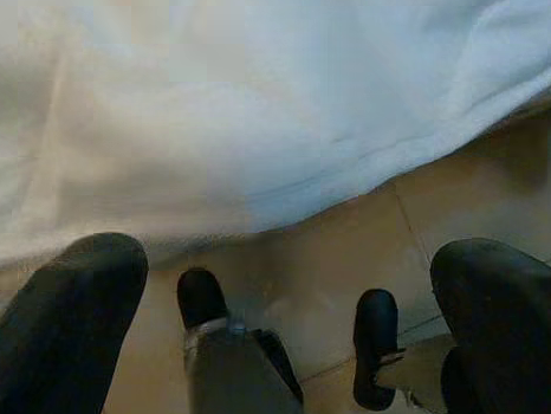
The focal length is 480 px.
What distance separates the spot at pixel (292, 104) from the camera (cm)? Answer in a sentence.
Measured from the camera, the spot at pixel (292, 104) is 14.7 centimeters away.
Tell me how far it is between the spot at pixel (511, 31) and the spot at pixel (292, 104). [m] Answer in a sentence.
The distance from the spot at pixel (511, 31) to the spot at pixel (292, 104) is 0.113 meters.
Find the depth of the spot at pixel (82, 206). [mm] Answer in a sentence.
In this image, the depth of the spot at pixel (82, 206) is roughly 136 millimeters.
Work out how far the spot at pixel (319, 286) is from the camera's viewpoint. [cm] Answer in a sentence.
The distance from the camera to the spot at pixel (319, 286) is 72.3 centimeters.
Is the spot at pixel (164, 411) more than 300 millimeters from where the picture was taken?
yes
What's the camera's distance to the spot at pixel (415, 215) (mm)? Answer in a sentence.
From where the picture was taken, the spot at pixel (415, 215) is about 770 millimeters away.
